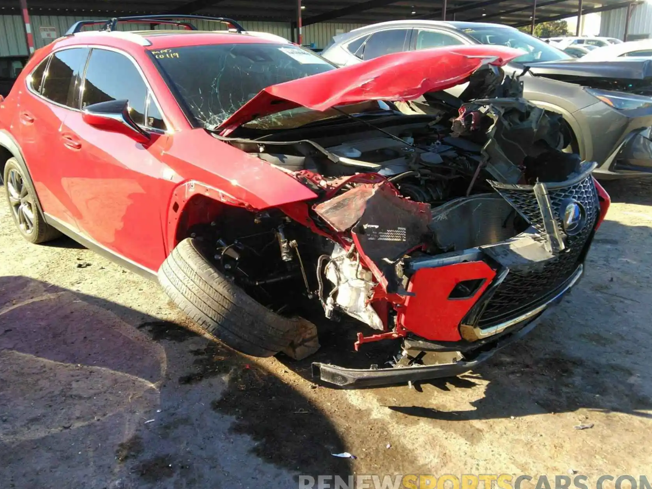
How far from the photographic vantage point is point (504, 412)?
273cm

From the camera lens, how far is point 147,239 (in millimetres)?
3242

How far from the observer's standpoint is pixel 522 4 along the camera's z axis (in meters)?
25.3

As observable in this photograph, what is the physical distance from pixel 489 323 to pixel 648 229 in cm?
352

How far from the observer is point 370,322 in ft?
8.06

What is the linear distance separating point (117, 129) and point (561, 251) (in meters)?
2.48

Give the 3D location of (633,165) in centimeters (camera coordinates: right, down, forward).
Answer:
(314, -81, 563)

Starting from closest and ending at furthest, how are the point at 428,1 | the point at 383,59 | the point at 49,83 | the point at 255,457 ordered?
the point at 255,457, the point at 383,59, the point at 49,83, the point at 428,1

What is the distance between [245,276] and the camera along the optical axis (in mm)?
3027

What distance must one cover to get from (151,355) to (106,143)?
1345mm

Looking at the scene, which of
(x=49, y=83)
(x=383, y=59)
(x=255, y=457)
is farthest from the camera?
(x=49, y=83)

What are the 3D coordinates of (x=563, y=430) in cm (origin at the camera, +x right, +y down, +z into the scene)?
(111, 87, 259)

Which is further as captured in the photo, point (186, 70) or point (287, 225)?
point (186, 70)

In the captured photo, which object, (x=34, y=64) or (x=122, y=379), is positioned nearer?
(x=122, y=379)

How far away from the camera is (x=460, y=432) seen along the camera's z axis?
259 cm

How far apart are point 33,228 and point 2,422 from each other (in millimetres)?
2591

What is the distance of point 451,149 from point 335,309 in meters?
1.27

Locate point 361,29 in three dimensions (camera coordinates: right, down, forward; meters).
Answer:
(0.51, -3.05, 7.65)

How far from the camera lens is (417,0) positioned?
70.8ft

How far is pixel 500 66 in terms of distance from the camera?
3.41 meters

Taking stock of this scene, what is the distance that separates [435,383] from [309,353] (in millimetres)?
713

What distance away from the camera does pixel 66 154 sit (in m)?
3.71
